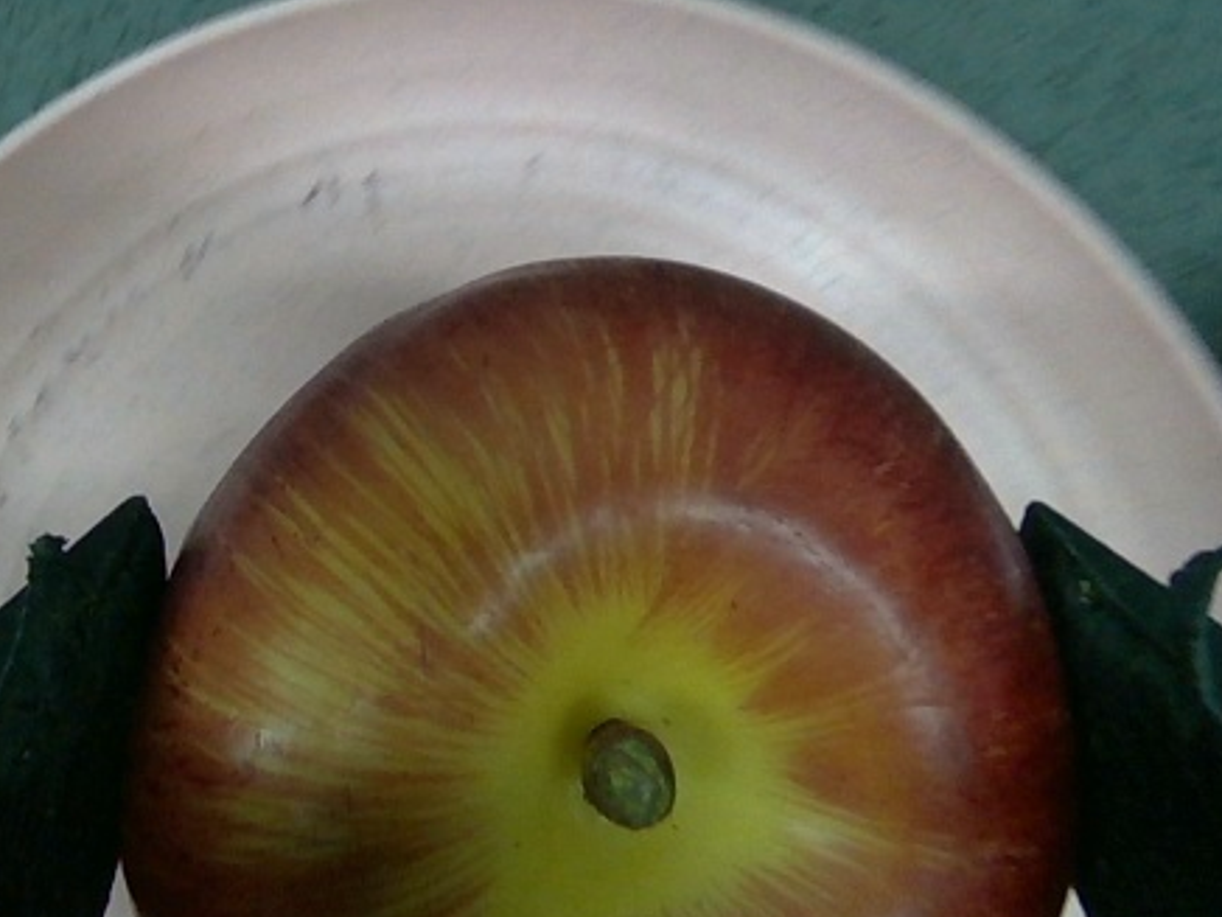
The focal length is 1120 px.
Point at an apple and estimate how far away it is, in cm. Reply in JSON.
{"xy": [606, 654], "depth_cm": 7.4}
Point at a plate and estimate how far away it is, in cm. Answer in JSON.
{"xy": [96, 312], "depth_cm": 16.7}
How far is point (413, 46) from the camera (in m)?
0.175
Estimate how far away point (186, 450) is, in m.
0.168
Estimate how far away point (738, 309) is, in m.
0.083
